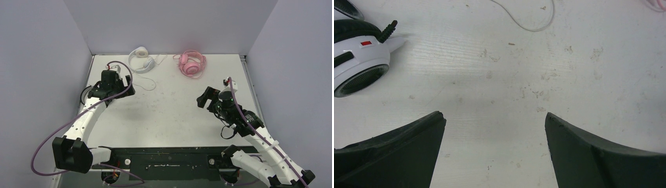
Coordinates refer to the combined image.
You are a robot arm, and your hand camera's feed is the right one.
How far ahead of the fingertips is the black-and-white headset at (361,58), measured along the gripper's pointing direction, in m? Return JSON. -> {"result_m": 0.061}
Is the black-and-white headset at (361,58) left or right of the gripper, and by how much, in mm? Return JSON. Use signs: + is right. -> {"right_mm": -142}
